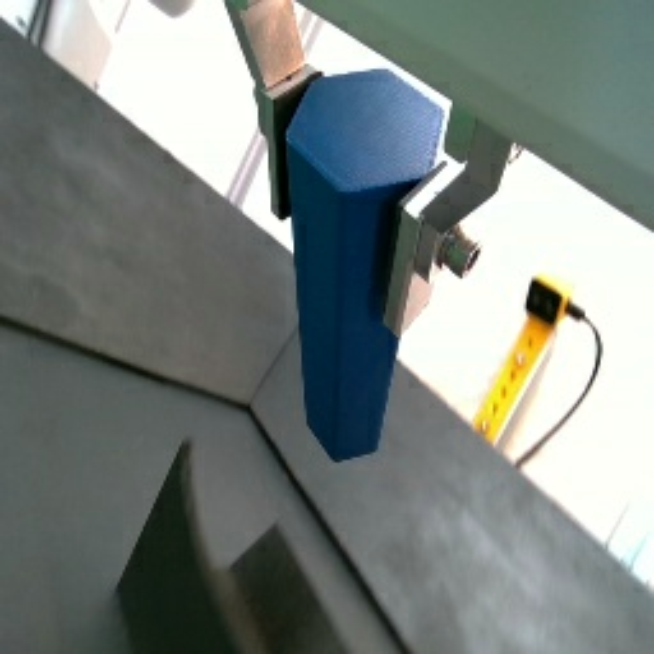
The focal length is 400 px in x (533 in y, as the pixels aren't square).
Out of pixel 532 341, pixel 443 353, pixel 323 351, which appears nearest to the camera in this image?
pixel 323 351

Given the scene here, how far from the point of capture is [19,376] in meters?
0.30

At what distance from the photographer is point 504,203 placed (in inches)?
23.98

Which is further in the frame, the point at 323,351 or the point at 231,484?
the point at 231,484

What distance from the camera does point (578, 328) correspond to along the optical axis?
0.54 meters

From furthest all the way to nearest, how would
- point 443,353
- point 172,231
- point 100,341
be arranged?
point 443,353 > point 172,231 > point 100,341

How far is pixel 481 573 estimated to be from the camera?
368mm

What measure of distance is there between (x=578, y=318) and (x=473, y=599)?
28.3 centimetres

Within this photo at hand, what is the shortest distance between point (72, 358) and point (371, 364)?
31.1 centimetres

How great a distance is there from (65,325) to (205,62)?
2.703 ft

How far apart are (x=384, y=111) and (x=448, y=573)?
34.4cm

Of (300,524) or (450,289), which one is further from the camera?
(450,289)

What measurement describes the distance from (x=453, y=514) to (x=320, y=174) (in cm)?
36.7

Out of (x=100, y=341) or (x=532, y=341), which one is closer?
(x=100, y=341)

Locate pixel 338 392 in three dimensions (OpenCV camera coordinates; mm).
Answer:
(8, 20, 170)

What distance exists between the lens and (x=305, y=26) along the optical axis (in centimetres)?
116.8

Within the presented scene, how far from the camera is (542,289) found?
48.9cm

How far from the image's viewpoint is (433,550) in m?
0.38

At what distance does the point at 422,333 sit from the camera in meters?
0.64

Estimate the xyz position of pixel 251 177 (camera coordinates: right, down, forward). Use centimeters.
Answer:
(-17.8, -30.1, 105.4)

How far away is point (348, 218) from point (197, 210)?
427 millimetres

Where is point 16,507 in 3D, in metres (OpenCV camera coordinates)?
(-0.166, 0.073, 0.217)

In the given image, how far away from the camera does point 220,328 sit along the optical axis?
50.0 centimetres
